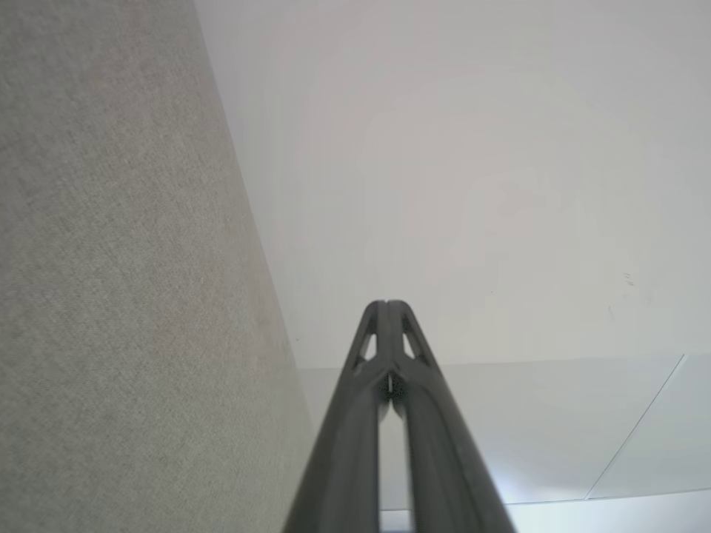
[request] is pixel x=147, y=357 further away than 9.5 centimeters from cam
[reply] Yep
